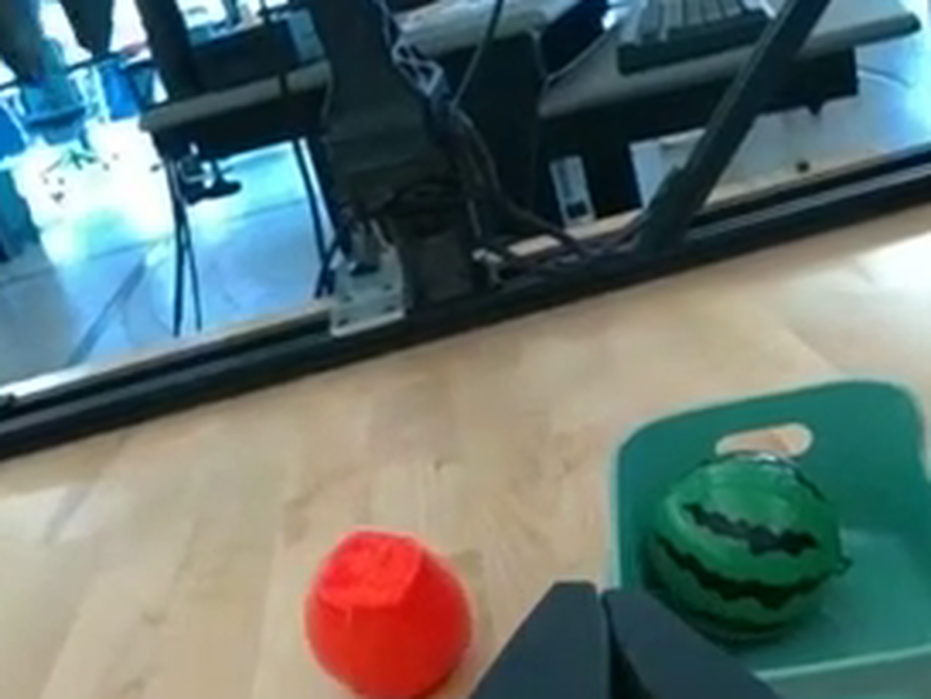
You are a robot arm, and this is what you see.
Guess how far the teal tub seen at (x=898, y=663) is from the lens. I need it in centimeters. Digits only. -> 25.9
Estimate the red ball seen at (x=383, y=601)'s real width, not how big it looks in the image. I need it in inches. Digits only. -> 2.3
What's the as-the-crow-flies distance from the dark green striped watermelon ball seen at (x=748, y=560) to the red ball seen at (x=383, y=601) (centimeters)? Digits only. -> 11.8
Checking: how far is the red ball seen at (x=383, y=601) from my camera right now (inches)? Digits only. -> 14.3
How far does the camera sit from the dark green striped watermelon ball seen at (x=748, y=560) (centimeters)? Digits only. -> 34.0
